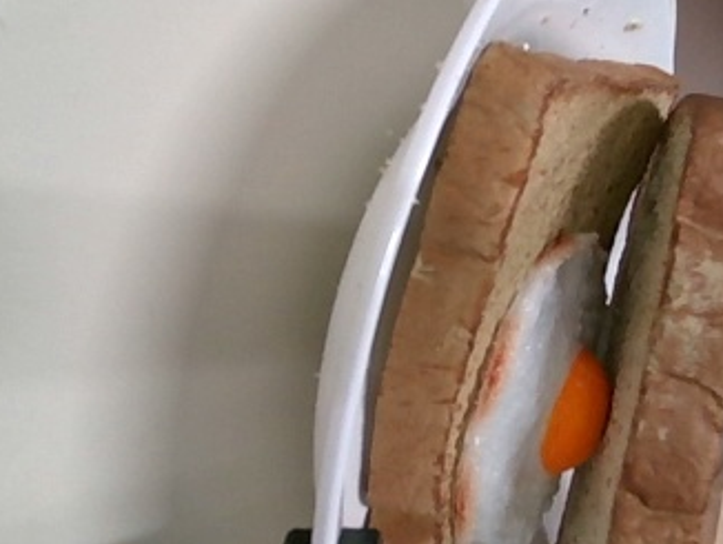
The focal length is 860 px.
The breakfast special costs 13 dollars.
Q1. If I'm looking through this camera, how far away is the spot at pixel (x=72, y=427) (centimetres)? Return JSON.
A1. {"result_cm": 14.6}

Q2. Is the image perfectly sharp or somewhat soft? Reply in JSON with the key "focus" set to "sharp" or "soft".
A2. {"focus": "soft"}

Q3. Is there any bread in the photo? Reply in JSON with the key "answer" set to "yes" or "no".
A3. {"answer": "yes"}

Q4. how far is it the spot at pixel (x=87, y=200) to the fried egg @ (x=533, y=411)
(in centimetres) Return JSON.
A4. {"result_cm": 11.0}

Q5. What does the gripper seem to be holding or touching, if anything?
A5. Seemingly the white rim, though it's barely in view

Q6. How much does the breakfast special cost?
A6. 13 dollars

Q7. what is distance of the fried egg @ (x=533, y=411) to the camera
(in centimetres) Return JSON.
A7. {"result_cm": 19.8}

Q8. Estimate how far from the lens the spot at pixel (x=52, y=505) is. (in centimetres) Return JSON.
A8. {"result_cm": 14.5}

